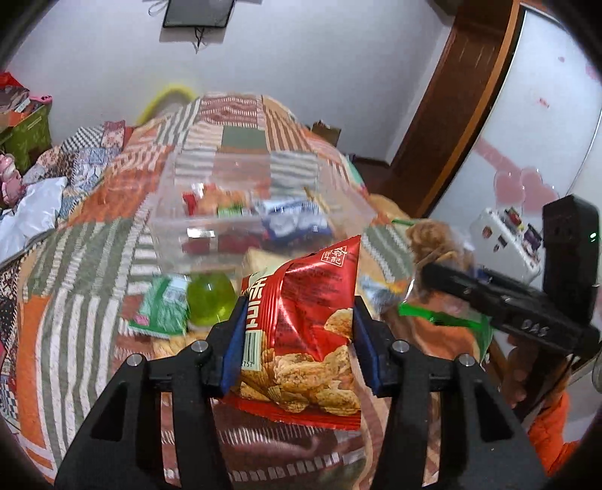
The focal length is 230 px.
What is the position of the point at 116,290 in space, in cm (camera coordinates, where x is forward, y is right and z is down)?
(18.9, -20.2, 5.1)

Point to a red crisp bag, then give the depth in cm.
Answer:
(305, 324), 9.6 cm

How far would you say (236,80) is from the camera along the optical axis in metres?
1.226

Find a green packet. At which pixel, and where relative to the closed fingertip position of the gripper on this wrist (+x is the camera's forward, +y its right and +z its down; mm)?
(162, 305), offset (44, -125, 21)

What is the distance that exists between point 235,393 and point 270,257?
12.6 centimetres

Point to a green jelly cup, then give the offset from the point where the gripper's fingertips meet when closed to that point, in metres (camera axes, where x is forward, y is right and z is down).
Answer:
(209, 300), offset (0.045, -0.076, 0.012)

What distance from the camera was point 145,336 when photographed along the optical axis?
167 mm

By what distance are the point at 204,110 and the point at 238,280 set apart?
557 mm

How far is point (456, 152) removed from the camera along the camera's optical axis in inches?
42.22

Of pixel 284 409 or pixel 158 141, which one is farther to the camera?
pixel 158 141

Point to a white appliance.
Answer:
(504, 241)

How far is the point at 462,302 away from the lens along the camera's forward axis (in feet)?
0.463

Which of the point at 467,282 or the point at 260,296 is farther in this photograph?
the point at 467,282

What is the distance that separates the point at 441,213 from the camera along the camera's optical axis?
128.7 centimetres

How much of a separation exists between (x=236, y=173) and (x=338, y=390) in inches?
15.32

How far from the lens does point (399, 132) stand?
2093 mm

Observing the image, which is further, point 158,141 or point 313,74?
point 313,74

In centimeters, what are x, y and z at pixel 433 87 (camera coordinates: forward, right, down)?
(160.4, 128.1, -151.8)

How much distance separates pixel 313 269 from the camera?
108 millimetres

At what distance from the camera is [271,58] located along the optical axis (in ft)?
3.905

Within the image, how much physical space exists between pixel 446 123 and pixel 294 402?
2320 mm

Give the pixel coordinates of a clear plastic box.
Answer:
[248,211]
